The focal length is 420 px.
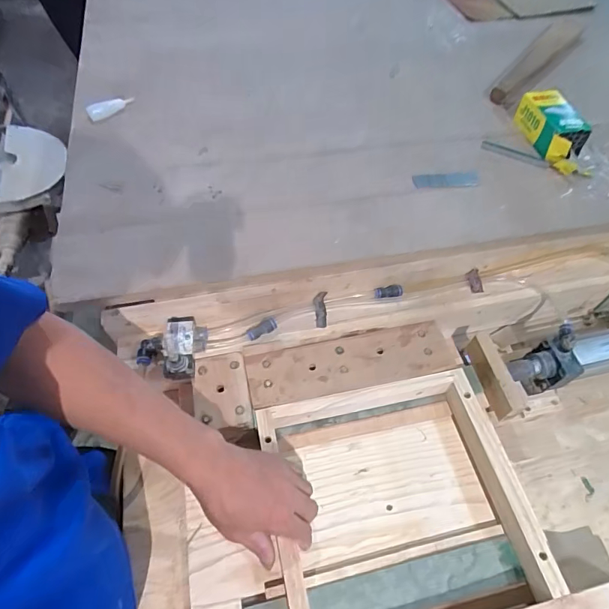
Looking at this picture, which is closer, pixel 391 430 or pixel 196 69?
pixel 391 430

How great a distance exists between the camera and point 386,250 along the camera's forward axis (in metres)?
0.584

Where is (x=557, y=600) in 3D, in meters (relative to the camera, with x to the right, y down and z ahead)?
(0.264, 0.308, 0.435)

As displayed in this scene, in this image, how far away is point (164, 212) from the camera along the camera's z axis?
0.608 meters

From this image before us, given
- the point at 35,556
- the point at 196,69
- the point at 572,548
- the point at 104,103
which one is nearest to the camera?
the point at 35,556

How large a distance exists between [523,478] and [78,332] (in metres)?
0.574

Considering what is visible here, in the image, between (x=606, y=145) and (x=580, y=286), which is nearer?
(x=580, y=286)

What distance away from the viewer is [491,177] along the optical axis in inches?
26.51

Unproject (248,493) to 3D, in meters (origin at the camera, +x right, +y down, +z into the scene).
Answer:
(-0.056, 0.188, 0.424)

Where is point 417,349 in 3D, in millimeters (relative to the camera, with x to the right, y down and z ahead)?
(159, 63, 596)

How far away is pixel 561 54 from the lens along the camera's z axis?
85.9 centimetres

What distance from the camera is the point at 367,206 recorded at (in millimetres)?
620

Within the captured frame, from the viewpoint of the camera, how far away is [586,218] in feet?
2.045

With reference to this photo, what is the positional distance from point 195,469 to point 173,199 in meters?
0.385

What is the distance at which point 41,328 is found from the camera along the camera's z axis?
1.162ft

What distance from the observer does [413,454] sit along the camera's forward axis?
22.45 inches

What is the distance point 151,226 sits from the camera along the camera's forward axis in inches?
22.91

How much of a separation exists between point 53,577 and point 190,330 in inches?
12.03

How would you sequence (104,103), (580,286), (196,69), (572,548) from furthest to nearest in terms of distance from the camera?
1. (196,69)
2. (104,103)
3. (580,286)
4. (572,548)

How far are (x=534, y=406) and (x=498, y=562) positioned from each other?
0.229 metres

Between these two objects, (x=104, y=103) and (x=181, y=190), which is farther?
(x=104, y=103)

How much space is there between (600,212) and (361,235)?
14.54 inches

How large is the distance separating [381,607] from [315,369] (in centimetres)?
27.7
